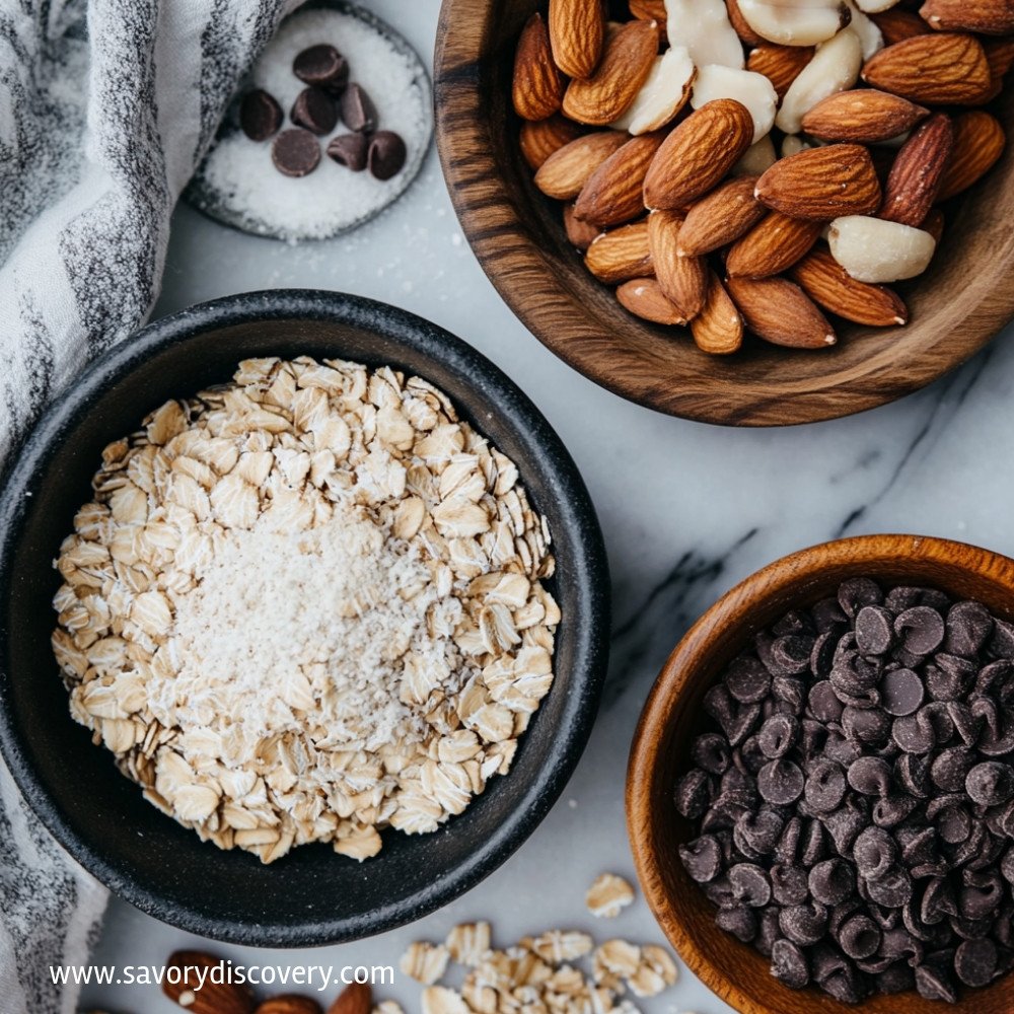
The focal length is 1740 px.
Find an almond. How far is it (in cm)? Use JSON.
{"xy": [933, 69], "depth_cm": 32.7}
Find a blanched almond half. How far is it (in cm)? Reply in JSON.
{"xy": [879, 248], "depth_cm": 32.9}
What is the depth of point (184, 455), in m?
0.350
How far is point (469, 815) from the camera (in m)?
0.348
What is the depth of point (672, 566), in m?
0.375
